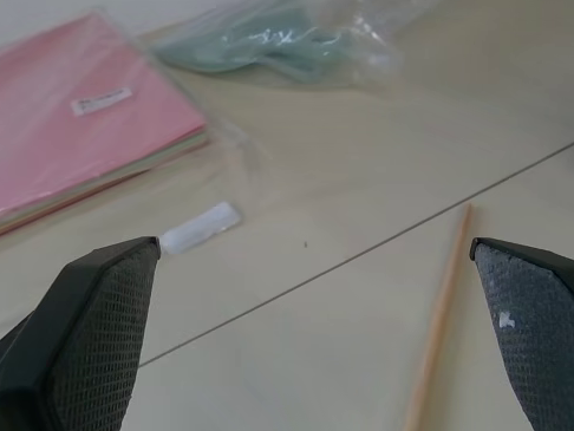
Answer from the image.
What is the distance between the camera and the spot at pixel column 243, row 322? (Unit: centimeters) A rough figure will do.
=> 24
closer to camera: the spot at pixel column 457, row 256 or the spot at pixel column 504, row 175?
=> spot at pixel column 457, row 256
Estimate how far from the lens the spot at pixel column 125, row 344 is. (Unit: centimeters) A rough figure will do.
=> 8
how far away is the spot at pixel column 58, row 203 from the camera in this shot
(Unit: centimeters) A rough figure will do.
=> 31
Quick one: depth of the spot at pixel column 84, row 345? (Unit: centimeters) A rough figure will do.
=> 6
